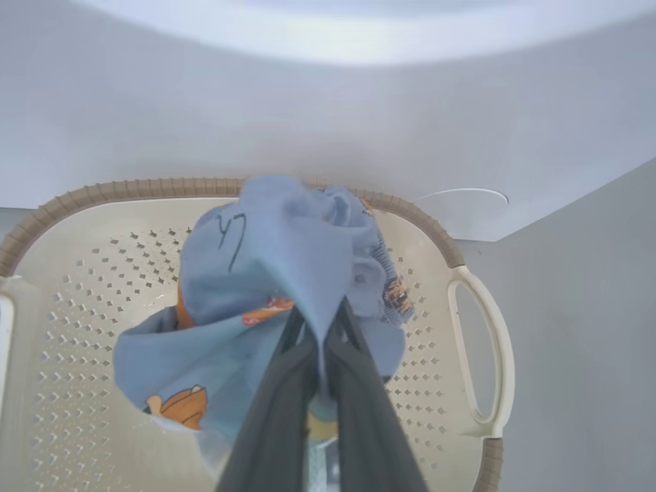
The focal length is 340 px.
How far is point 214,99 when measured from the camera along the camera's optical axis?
156 millimetres

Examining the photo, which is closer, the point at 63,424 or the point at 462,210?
the point at 63,424

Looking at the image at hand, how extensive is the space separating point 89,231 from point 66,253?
0.021 m

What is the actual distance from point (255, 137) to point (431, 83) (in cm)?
9.7

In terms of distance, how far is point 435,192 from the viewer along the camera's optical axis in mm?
262

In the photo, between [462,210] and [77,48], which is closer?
[77,48]

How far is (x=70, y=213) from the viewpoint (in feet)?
0.592

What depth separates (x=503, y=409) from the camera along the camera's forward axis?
0.188 metres

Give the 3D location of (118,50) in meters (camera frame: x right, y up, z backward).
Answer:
(-0.083, 0.078, -0.127)

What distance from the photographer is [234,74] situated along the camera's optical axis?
0.142 meters

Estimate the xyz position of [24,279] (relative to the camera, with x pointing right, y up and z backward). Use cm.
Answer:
(-17.0, -1.9, -18.2)

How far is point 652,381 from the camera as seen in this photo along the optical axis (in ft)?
1.260

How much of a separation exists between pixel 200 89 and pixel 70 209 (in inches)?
4.09

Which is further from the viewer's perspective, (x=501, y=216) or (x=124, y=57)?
(x=501, y=216)

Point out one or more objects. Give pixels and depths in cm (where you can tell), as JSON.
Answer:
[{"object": "cloth", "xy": [277, 253]}, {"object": "round cap", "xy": [461, 198], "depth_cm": 27.5}, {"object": "perforated basket", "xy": [98, 191], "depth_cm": 18.7}]

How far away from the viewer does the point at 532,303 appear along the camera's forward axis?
0.379 metres

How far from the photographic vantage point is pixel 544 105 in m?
0.170

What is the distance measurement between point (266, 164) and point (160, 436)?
0.236 meters
